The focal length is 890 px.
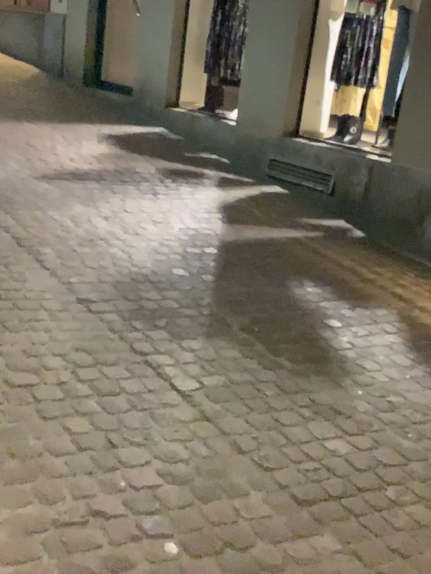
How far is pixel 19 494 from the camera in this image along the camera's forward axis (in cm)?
233

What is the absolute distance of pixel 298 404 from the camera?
320 centimetres

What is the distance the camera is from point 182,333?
365cm

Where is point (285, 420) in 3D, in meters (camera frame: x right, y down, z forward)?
(0.24, 0.46, 3.05)

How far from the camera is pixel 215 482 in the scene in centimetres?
257

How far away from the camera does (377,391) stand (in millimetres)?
3434

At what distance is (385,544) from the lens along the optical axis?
94.7 inches

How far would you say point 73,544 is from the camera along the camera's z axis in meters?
2.16

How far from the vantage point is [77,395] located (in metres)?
2.94

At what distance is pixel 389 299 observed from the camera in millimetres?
4565
